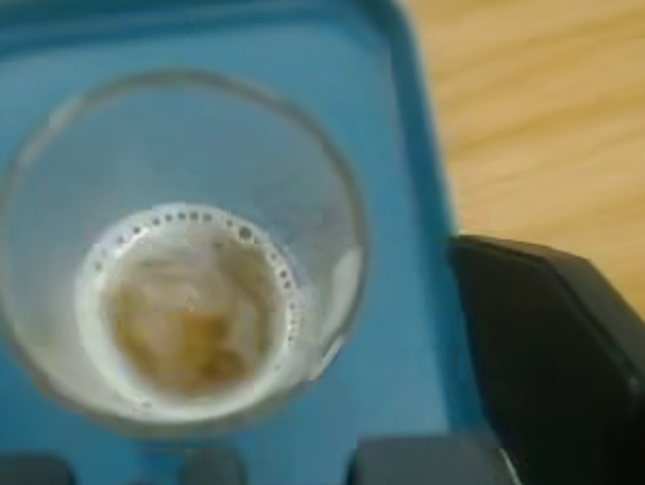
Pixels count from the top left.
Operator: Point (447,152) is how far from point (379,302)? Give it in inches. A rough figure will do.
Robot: I'd say 2 in.
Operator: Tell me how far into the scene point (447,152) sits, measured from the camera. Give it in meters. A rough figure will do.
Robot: Around 0.23 m.
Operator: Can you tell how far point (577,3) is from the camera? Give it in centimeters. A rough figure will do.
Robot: That's 25 cm.
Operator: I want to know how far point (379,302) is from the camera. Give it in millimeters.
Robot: Somewhere near 207 mm.
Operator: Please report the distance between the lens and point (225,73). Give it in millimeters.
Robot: 225 mm, roughly.
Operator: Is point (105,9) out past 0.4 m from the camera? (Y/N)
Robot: N
